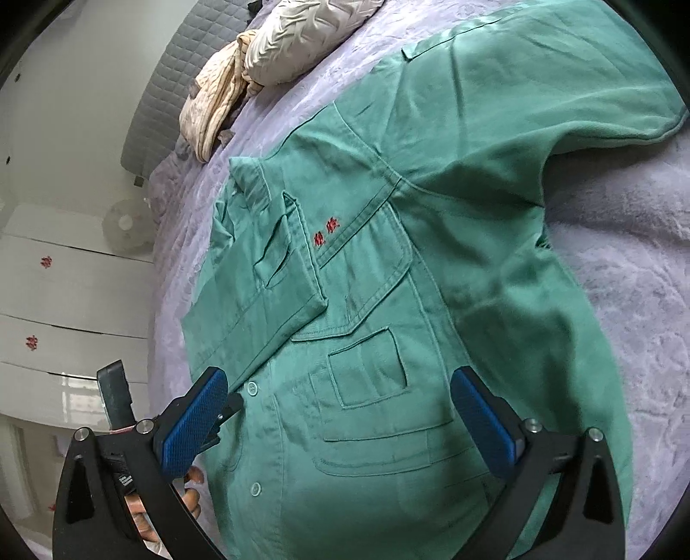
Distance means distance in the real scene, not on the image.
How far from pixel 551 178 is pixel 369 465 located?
176mm

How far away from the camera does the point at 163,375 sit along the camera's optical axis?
59.4 cm

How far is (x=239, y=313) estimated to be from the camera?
0.907ft

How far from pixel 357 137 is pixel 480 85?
9.9cm

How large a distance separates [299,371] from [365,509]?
110 mm

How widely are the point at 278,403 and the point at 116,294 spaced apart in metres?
1.837

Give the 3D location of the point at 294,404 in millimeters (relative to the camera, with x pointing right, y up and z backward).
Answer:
(-37, -85, -185)

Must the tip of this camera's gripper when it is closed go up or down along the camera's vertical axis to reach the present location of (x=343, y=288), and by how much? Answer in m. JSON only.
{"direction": "up", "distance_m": 0.039}

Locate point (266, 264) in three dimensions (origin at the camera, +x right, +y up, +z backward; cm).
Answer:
(-7.5, 2.8, -24.7)

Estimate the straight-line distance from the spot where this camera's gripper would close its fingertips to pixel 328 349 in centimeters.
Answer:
4.3

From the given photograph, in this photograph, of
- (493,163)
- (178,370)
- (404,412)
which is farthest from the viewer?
(178,370)

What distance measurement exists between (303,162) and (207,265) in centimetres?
24.7

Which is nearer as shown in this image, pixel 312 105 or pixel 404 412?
pixel 404 412

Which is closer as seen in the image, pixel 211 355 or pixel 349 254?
pixel 349 254

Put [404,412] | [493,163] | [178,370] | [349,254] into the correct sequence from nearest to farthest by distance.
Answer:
1. [493,163]
2. [404,412]
3. [349,254]
4. [178,370]

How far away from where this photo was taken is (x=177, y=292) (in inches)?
21.22

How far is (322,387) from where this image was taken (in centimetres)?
16.7

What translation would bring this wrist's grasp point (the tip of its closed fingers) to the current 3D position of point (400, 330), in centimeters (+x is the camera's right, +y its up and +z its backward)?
(2.8, 1.7, -0.6)

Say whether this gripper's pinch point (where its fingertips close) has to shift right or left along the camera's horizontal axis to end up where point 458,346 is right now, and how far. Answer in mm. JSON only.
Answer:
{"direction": "right", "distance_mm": 51}

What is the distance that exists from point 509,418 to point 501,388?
0.030 metres

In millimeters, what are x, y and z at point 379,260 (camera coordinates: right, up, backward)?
(20, 19, -151)

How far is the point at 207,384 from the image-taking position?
0.281 ft

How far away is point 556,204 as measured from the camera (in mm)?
84

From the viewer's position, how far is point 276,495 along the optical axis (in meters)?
0.164

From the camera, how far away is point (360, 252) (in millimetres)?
163

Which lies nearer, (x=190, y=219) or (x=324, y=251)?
(x=324, y=251)

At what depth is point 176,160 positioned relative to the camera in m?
1.023
